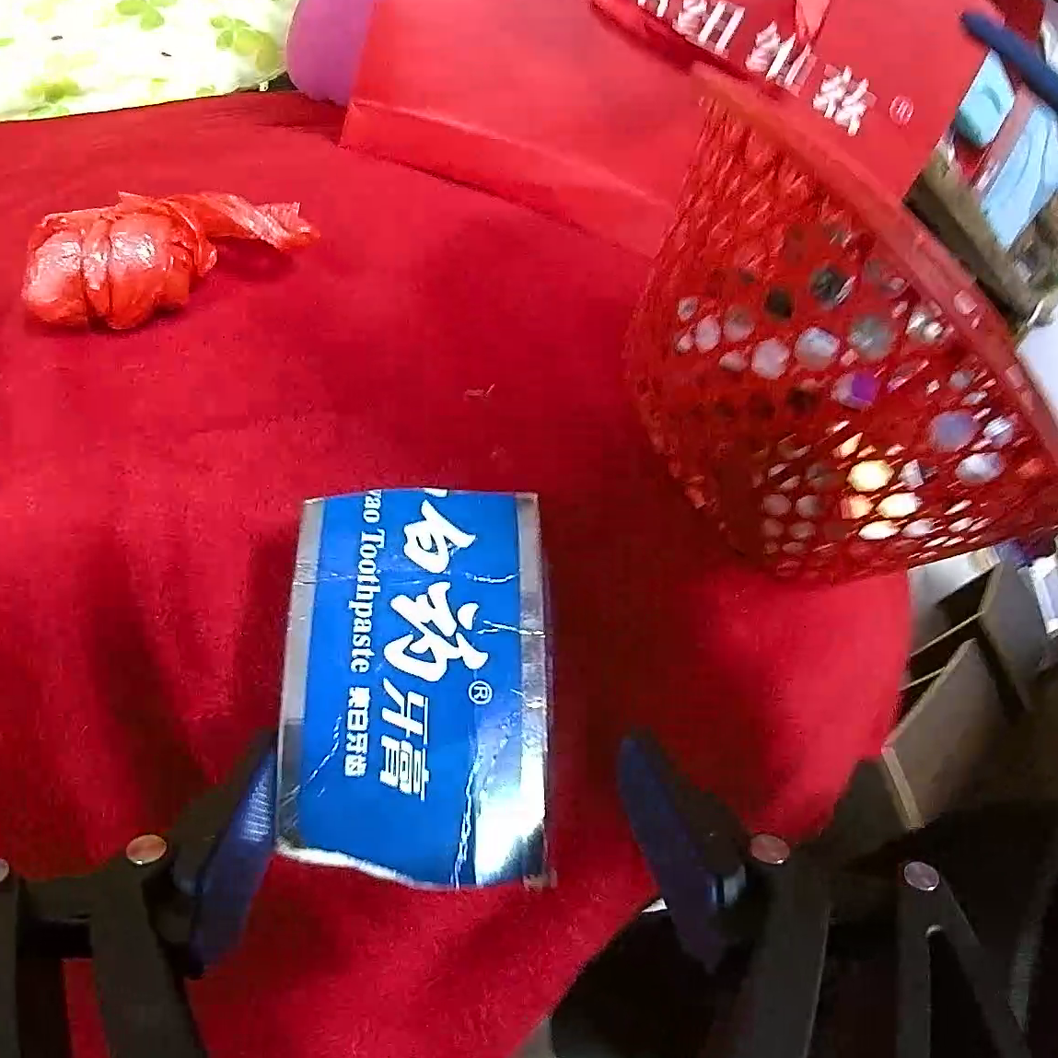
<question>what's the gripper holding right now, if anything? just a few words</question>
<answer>nothing, it's open</answer>
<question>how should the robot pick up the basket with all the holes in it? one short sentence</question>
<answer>grip it gently by the rim so the thin mesh doesn't bend or crack.</answer>
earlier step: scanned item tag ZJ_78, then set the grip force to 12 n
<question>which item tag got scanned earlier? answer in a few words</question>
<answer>tag ZJ_78</answer>
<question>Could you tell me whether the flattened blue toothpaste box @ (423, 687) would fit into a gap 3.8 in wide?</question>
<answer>Yes</answer>
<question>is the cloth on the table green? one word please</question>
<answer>no</answer>
